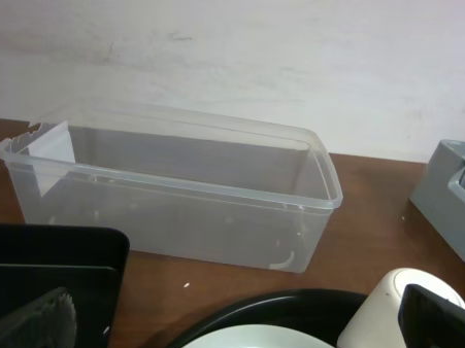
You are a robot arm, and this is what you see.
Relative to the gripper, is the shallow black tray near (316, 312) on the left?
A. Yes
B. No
B
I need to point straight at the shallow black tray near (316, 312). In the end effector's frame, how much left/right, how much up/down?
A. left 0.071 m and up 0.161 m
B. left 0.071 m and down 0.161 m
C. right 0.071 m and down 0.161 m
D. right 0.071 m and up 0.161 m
C
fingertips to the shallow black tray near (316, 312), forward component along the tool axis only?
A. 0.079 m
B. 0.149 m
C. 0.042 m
B
